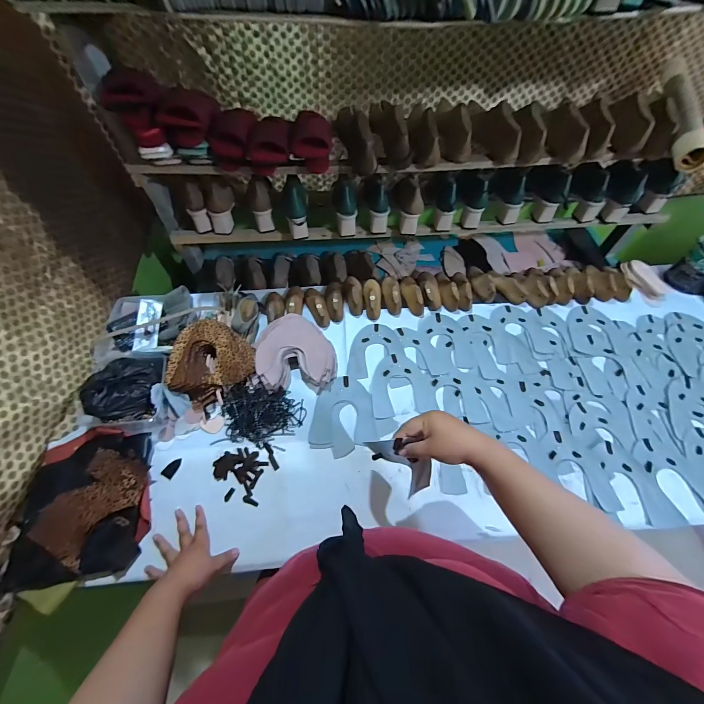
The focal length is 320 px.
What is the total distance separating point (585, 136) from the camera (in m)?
0.725

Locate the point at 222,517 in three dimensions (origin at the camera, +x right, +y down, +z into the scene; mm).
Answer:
(-253, 323, 624)

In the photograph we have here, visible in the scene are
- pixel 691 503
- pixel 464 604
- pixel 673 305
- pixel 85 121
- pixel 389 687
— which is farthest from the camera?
pixel 673 305

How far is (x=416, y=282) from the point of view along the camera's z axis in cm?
92.1

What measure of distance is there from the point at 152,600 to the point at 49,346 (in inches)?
23.13

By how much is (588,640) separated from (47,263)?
1.059 meters

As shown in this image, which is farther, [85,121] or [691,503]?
[85,121]

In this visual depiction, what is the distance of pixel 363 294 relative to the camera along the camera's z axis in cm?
91.8

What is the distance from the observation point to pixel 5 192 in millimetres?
632

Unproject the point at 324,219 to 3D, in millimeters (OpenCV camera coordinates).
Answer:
(-112, -544, 1307)

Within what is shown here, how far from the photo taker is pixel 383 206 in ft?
2.917

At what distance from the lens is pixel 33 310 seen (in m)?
0.677

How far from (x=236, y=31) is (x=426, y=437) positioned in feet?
3.538

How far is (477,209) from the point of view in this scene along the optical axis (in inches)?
35.56

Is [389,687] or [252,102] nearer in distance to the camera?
[389,687]

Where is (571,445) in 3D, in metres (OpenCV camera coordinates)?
(0.486, 0.207, 0.707)

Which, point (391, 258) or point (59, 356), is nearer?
point (59, 356)

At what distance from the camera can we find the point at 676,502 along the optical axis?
2.122 ft

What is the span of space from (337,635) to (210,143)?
2.813 ft

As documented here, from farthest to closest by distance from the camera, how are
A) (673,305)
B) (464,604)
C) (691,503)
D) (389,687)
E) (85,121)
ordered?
(673,305) → (85,121) → (691,503) → (464,604) → (389,687)

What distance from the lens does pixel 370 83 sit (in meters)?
0.916

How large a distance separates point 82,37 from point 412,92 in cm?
78.8

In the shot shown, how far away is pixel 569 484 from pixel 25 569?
1.053 m
